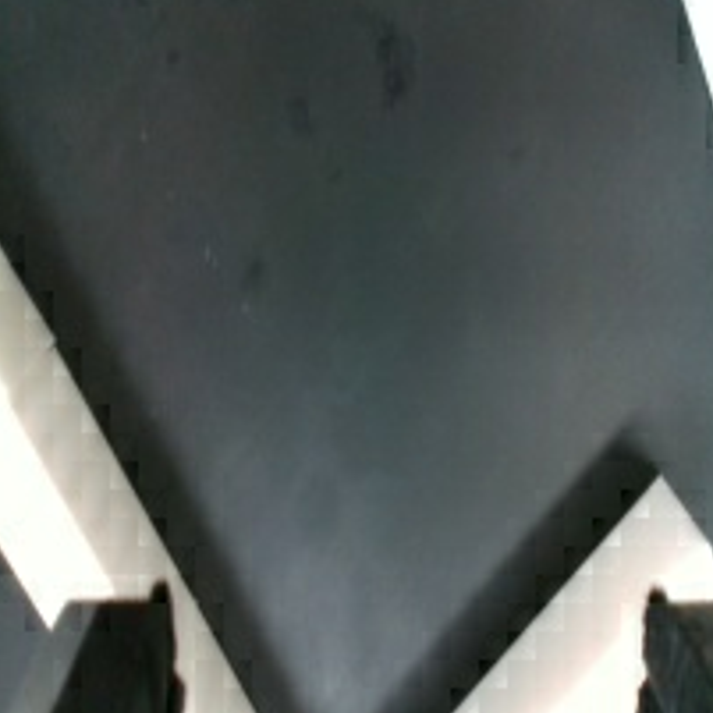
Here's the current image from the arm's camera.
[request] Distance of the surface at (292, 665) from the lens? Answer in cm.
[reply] 21.5
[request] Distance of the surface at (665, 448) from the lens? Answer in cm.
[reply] 20.3
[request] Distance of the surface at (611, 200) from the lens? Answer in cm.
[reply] 18.7
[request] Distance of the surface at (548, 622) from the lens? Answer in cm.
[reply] 20.8
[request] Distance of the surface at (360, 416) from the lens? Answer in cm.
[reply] 19.8
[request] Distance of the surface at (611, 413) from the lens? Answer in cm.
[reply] 20.0
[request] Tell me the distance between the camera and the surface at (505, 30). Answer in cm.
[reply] 17.7
